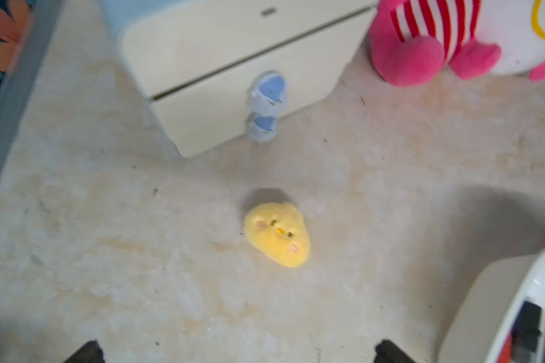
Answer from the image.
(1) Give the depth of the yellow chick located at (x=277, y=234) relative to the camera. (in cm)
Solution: Approx. 24.6cm.
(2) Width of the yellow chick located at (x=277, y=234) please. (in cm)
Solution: Approx. 6.4cm.
